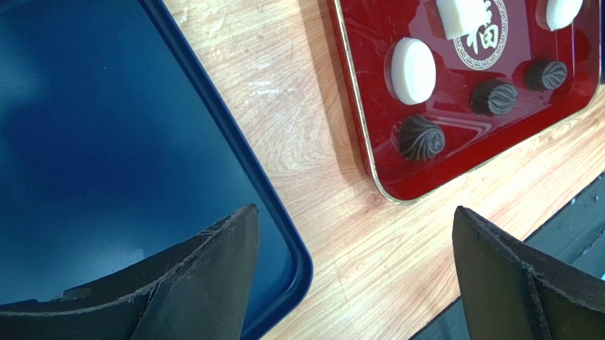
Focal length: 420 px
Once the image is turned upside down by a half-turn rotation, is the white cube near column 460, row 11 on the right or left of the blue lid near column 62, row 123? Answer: left
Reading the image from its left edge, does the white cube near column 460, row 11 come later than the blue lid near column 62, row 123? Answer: yes
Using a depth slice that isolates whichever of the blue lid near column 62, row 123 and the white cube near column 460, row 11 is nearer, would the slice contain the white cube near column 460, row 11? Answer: no
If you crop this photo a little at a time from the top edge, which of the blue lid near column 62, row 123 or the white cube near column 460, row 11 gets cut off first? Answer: the white cube
